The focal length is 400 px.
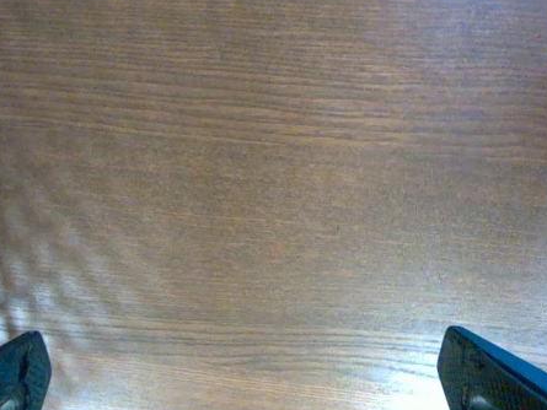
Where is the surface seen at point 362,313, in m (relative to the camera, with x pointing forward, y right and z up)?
(0.293, 0.064, -0.079)

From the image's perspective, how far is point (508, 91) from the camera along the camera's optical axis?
0.262m

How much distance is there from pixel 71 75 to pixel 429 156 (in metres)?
0.251

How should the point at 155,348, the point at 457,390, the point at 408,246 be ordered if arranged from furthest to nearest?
1. the point at 155,348
2. the point at 408,246
3. the point at 457,390

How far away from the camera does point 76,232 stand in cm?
29.1

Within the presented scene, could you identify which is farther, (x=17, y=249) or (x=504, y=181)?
(x=17, y=249)

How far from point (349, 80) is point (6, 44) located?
0.786 feet

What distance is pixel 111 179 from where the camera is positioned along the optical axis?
0.927 feet

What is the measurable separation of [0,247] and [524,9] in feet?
1.306

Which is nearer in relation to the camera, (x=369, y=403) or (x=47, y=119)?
(x=47, y=119)

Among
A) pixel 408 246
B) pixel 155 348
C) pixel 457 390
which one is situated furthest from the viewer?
pixel 155 348

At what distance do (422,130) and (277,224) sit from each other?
0.114 m

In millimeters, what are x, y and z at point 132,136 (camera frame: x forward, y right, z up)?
(277, -100, 48)

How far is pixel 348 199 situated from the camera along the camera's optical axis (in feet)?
0.914

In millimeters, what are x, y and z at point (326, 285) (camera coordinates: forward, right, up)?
(290, 38, -58)

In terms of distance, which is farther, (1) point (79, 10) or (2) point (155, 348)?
(2) point (155, 348)

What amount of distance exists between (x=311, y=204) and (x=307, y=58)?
9.7 centimetres

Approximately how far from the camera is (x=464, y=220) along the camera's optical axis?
0.278 metres

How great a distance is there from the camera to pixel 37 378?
0.086 metres

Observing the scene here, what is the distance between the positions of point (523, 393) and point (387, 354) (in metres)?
0.242

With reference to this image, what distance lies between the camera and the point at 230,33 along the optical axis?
0.861 ft

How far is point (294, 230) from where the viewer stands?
28.4cm

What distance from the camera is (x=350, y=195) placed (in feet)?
0.912
